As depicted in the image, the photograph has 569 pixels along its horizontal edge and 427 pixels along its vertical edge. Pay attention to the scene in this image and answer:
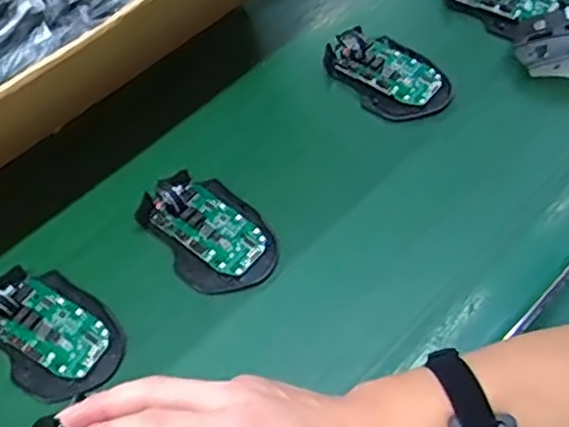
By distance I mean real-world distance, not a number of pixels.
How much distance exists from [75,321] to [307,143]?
0.869 ft

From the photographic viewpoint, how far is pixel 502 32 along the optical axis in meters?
0.566

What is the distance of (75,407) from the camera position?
360 millimetres

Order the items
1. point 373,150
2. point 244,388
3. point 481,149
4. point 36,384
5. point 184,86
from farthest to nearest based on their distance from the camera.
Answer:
point 184,86 > point 373,150 > point 481,149 > point 36,384 > point 244,388

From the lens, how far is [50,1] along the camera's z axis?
0.545 m

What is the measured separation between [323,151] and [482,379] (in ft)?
0.966

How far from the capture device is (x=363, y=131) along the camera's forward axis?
57.0 cm

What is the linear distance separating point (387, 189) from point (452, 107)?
0.285ft

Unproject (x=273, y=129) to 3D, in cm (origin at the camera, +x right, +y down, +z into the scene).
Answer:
(-1.0, -8.2, 63.3)

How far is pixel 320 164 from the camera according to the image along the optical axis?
615 millimetres

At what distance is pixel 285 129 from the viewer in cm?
62.4

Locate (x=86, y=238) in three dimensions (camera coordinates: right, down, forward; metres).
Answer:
(-0.211, 0.026, 0.711)

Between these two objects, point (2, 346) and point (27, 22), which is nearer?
point (2, 346)

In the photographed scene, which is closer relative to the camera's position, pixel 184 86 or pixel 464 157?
pixel 464 157

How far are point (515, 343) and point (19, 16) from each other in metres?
0.454

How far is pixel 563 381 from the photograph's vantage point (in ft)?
1.176

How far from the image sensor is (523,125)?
1.682 feet

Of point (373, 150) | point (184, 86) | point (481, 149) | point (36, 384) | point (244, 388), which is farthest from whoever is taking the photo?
point (184, 86)

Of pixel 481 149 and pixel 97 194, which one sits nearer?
pixel 481 149

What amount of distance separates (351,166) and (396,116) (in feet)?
0.232

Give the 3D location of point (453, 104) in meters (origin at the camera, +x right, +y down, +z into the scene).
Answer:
(0.140, -0.090, 0.529)

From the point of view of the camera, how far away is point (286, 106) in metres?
0.613

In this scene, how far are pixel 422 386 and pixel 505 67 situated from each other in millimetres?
300
